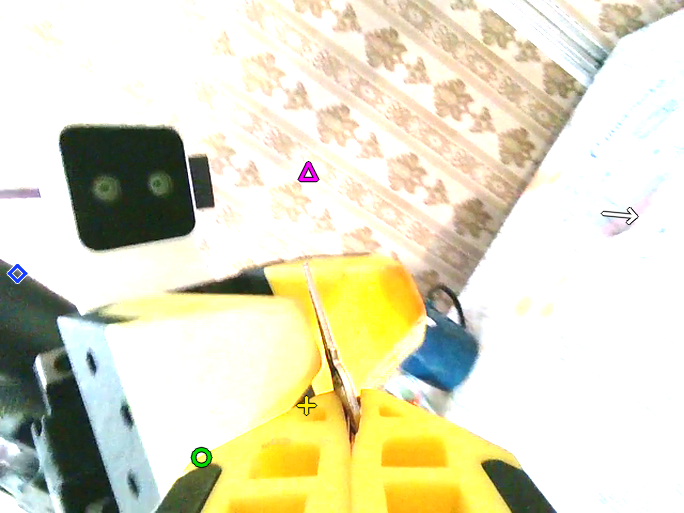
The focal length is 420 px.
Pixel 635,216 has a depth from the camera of 12.1 inches.
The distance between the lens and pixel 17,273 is 7.3 inches.
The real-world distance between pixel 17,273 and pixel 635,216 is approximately 15.2 inches.
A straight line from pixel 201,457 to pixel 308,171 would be 24.3 inches long.
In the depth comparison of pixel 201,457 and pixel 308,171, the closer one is pixel 201,457.
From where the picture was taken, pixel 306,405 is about 3.2 inches away.
